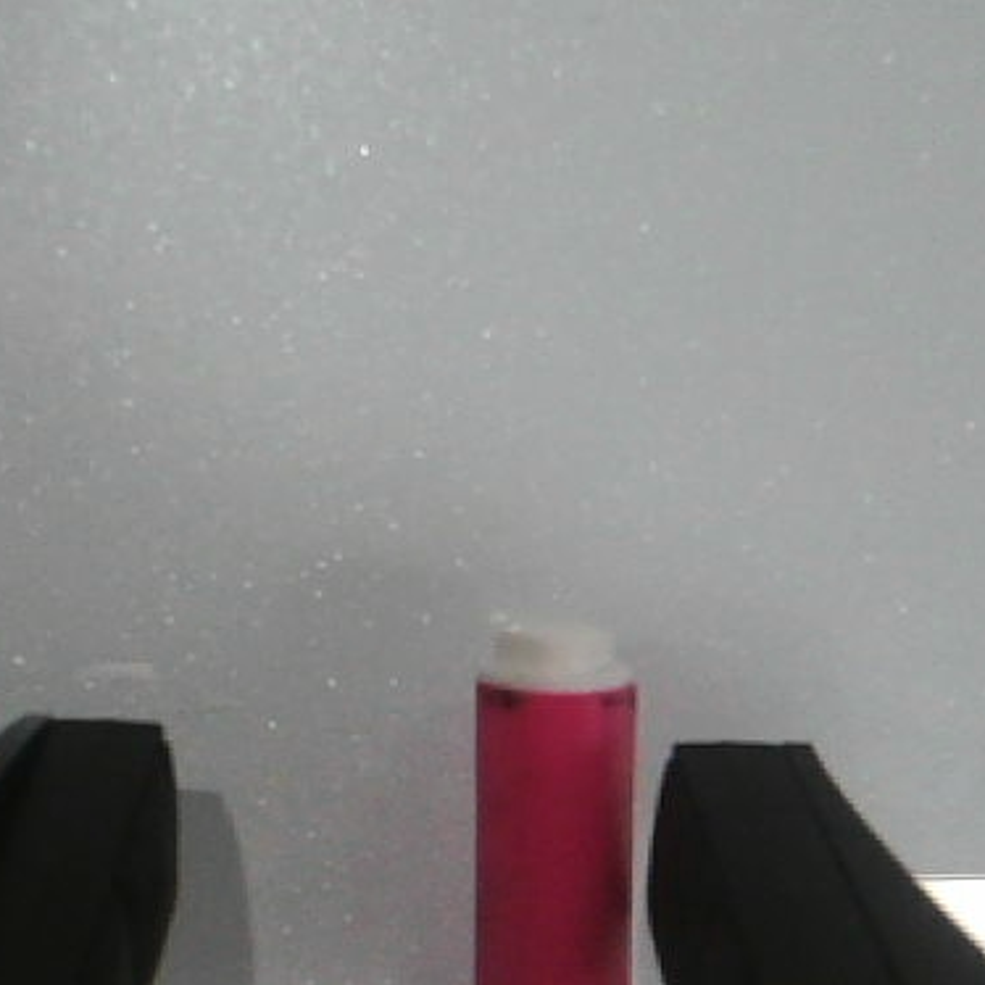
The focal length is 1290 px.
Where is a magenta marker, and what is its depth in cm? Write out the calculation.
Position in the image: (559, 704)
Edges: (478, 921), (628, 922)
Apparent span = sqrt((628 - 478)^2 + (922 - 921)^2) = 150 px
Real span: about 1.4 cm
Distance from the camera = focal length * real span / apparent span = 1290 * 1.4 / 150 = 12.0 cm
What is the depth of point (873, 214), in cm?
13.5
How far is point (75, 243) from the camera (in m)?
0.134
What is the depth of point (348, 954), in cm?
13.4
